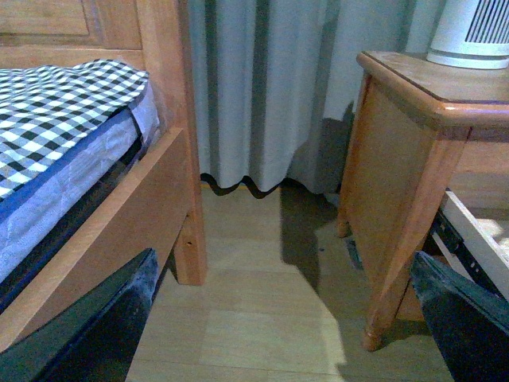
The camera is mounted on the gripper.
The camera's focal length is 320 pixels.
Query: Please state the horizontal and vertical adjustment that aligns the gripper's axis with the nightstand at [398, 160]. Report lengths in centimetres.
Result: right by 21.3 centimetres, down by 12.7 centimetres
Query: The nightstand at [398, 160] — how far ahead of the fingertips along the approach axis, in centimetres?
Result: 37.0 centimetres
